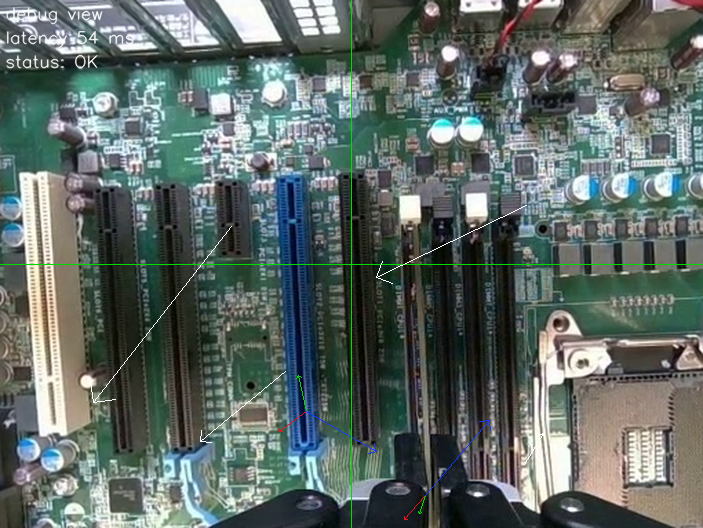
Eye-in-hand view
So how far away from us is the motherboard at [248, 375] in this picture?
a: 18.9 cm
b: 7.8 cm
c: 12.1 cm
a
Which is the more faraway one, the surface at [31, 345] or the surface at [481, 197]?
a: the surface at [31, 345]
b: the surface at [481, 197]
a
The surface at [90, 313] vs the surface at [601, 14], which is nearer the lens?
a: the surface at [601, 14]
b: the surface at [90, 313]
a
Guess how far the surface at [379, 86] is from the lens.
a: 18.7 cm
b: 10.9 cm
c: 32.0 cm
a
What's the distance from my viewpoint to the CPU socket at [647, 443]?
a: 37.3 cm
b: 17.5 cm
b
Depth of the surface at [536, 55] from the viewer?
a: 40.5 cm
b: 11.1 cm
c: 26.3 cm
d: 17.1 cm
d
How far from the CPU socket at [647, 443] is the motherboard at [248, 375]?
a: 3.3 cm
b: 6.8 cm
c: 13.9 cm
c
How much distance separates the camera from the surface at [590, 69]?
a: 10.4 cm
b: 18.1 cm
b
